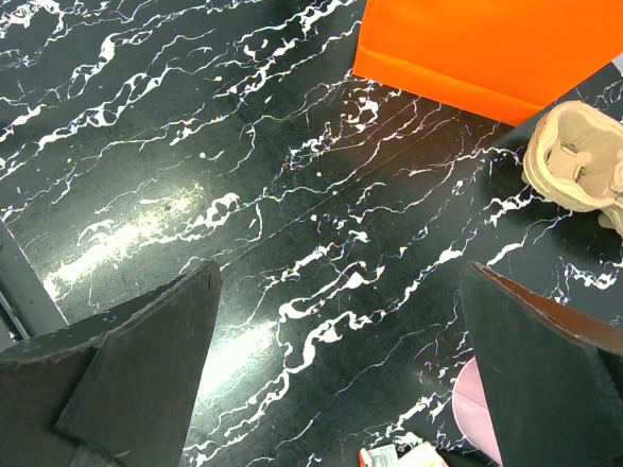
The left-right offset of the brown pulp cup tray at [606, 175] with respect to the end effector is 28.8cm to the right.
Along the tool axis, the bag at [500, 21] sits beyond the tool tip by 25.8cm.
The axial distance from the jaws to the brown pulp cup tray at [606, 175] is 24.0cm.
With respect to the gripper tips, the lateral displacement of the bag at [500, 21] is 13.1cm to the right.
